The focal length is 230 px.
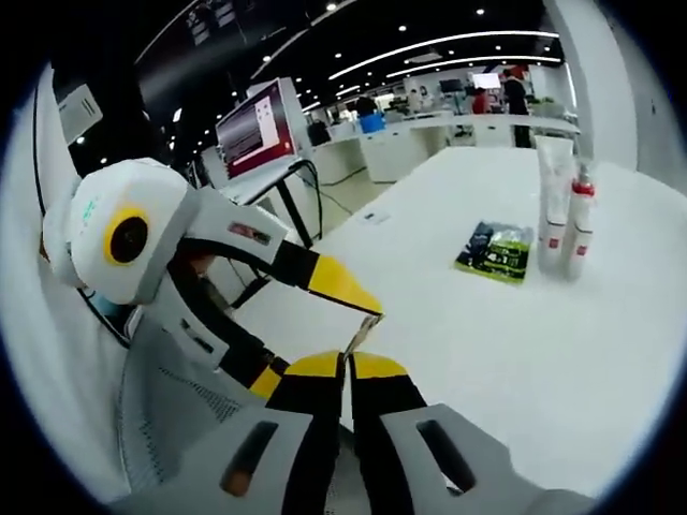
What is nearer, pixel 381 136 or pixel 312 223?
pixel 312 223

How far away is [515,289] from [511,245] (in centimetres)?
9.8

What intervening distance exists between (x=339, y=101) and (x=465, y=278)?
5.69m

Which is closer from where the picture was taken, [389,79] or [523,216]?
[523,216]

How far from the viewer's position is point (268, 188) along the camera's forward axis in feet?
1.49

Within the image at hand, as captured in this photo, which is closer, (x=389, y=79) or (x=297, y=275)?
(x=297, y=275)

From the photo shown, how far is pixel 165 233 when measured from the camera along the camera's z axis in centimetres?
8.6

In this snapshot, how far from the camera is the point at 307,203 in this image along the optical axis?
2.07 meters

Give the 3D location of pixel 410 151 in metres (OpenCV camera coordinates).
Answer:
(0.775, -1.215, 2.446)

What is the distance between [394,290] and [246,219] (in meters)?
0.26

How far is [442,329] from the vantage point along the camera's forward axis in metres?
0.24

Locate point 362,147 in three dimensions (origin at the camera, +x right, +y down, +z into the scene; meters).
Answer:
(0.222, -1.419, 2.805)

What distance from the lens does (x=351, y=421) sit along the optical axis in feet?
0.61

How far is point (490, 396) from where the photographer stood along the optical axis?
155 millimetres

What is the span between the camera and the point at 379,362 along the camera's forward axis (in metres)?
0.10

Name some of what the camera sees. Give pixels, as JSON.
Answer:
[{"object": "table", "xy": [537, 354]}]

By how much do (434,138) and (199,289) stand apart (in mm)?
3342

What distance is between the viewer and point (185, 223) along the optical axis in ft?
0.33
